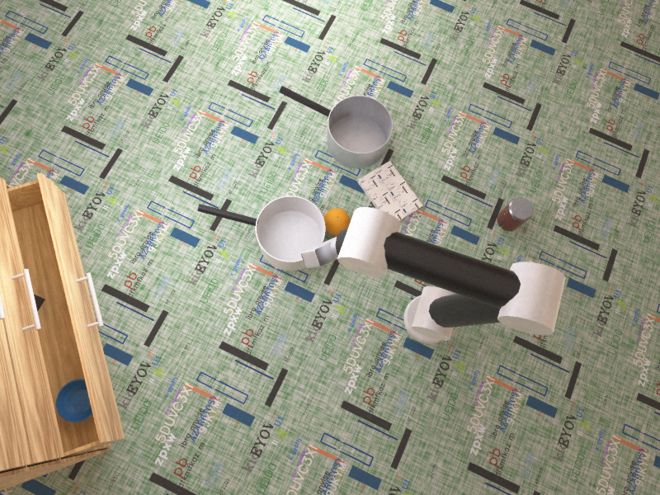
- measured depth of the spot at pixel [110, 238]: 5.3 feet
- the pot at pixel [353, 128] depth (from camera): 5.7 feet
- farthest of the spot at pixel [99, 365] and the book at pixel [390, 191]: The book at pixel [390, 191]
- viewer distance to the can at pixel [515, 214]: 5.2 feet
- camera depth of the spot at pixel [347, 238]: 3.7 feet
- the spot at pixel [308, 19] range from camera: 6.1 feet
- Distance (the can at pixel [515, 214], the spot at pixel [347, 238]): 2.2 feet
